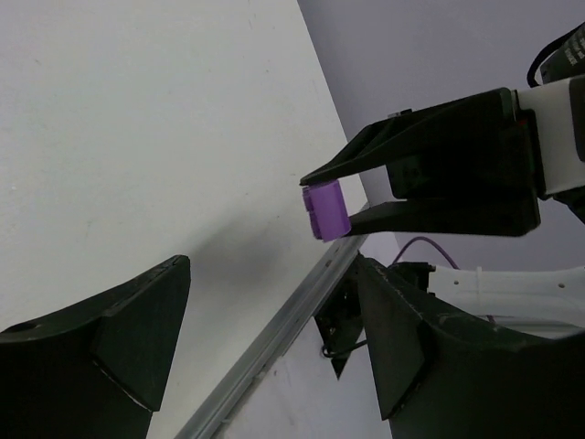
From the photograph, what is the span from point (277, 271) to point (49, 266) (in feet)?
0.915

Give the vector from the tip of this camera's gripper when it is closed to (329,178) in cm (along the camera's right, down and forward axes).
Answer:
(3.3, -4.4, 7.5)

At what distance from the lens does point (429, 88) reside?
675 mm

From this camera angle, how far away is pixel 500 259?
757mm

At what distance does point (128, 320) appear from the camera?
0.308 ft

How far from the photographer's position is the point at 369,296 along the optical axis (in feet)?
0.419

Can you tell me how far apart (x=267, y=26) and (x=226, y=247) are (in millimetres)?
370

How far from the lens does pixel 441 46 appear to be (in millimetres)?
637

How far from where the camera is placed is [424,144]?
0.682 feet

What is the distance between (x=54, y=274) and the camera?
0.892 ft

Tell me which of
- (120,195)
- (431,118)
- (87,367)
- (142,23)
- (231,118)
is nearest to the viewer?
(87,367)

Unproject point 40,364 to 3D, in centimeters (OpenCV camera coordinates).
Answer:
(-4.2, 2.4, 6.1)

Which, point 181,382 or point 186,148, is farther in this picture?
point 186,148

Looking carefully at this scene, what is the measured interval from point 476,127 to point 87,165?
0.295m

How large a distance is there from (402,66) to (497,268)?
46.9 cm

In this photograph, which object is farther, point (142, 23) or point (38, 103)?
point (142, 23)

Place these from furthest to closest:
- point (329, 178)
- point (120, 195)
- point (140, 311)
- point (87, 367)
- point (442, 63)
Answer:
point (442, 63), point (120, 195), point (329, 178), point (140, 311), point (87, 367)

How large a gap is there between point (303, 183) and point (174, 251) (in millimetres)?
189

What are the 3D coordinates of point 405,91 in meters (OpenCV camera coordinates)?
(0.233, -0.257, 0.696)

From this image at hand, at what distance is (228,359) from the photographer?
15.63 inches

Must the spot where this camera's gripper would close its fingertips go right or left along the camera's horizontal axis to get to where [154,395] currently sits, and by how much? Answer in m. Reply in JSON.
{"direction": "left", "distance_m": 0.036}

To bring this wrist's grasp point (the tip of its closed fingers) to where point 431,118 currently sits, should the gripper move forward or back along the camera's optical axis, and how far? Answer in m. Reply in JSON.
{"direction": "forward", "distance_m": 0.053}

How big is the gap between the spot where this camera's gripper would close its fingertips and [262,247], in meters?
0.325

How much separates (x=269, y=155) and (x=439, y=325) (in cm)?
45.8

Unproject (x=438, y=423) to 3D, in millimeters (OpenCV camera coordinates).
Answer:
(31, 41, 73)

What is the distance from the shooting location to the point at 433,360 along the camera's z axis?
0.071 m

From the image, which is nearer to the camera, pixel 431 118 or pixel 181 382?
pixel 431 118
